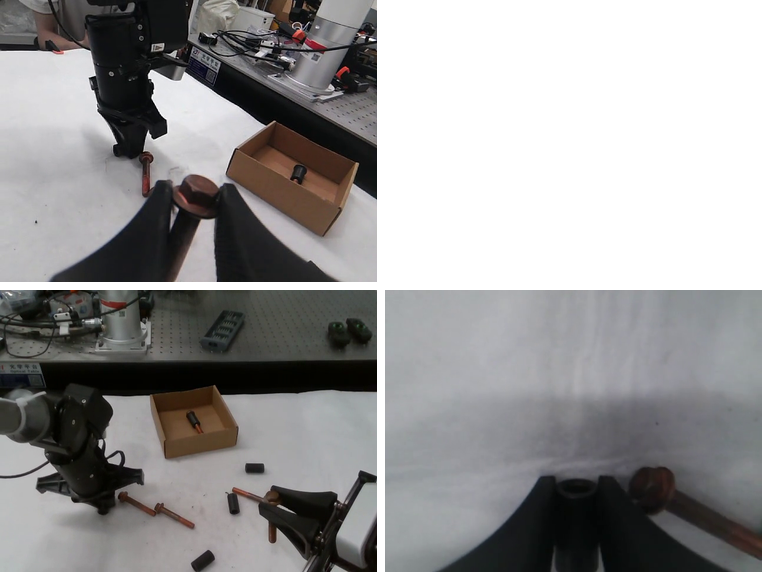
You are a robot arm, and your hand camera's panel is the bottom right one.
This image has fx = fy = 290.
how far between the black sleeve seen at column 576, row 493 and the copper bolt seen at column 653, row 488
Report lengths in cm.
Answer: approx. 2.9 cm
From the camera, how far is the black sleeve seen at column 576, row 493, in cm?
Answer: approx. 10.3 cm
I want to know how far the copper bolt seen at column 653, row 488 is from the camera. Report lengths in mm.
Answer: approx. 109 mm
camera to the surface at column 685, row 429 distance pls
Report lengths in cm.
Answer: approx. 12.0 cm
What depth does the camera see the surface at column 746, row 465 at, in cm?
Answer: approx. 12.6 cm
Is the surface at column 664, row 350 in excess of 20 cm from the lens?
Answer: no
